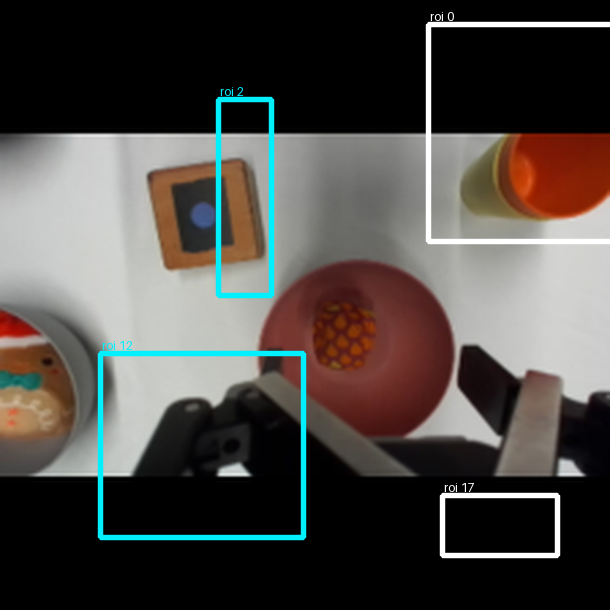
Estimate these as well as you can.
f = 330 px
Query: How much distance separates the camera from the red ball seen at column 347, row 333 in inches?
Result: Approx. 13.2 inches
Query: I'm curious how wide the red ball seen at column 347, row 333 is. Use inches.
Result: Approx. 2.4 inches
